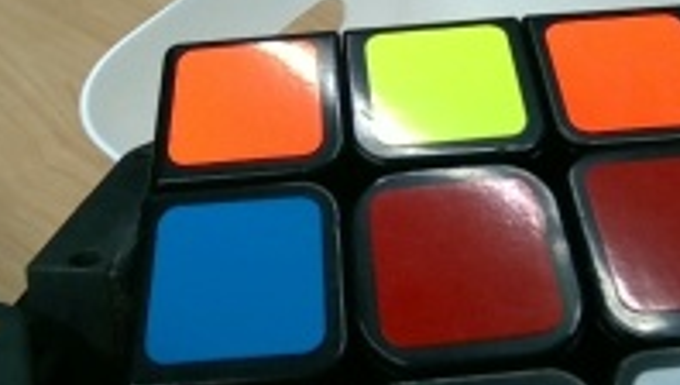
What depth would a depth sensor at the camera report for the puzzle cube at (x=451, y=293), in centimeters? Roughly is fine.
Estimated at 7cm.
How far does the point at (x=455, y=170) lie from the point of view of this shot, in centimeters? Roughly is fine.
8cm or so.
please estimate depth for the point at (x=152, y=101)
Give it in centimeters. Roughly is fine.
It's 24cm away.
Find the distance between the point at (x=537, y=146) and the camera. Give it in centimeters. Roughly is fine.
That's 8cm.
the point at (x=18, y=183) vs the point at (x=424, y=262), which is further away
That would be the point at (x=18, y=183).
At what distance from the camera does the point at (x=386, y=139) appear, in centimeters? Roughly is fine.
The camera is 8cm from the point at (x=386, y=139).
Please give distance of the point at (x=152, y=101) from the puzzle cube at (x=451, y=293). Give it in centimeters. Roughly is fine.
Estimated: 19cm.
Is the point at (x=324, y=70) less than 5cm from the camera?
Nope
